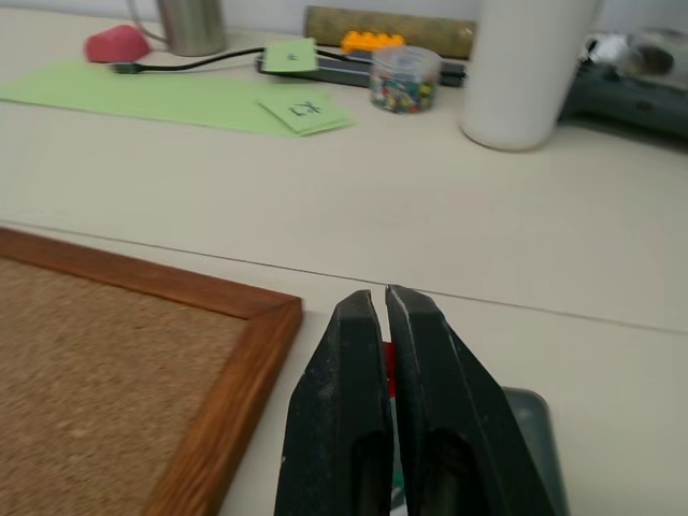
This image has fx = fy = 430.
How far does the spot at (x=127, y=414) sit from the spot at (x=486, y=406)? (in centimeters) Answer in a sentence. The distance is about 14.2 cm.
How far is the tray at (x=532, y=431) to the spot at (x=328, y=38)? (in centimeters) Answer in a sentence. They're about 46.6 cm apart.
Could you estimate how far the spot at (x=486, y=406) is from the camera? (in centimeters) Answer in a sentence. The camera is 6.3 cm from the spot at (x=486, y=406).
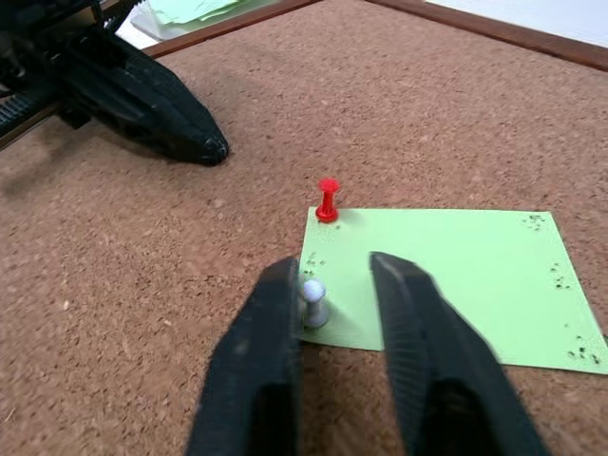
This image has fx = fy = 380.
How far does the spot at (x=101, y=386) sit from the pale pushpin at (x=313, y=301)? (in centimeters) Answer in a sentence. The distance is about 6.0 cm.
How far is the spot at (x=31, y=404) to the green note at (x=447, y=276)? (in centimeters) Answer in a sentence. They're about 11.4 cm apart.
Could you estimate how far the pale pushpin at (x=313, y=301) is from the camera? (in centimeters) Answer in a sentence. The camera is 8.5 cm from the pale pushpin at (x=313, y=301).
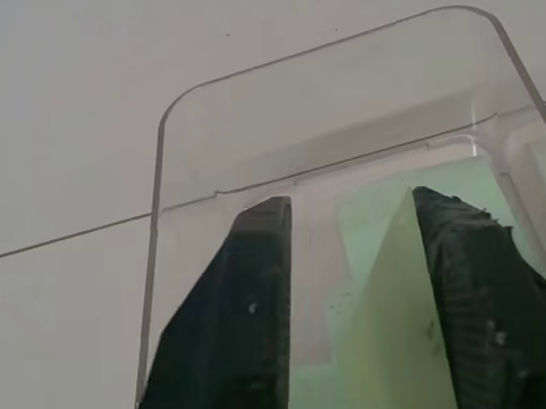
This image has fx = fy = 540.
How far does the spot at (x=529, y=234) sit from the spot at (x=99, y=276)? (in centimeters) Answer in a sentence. The distance is about 16.7 cm.
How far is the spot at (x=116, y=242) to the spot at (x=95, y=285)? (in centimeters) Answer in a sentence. They're about 2.0 cm apart.
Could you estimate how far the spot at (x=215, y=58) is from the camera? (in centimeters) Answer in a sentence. The camera is 27.1 cm from the spot at (x=215, y=58).
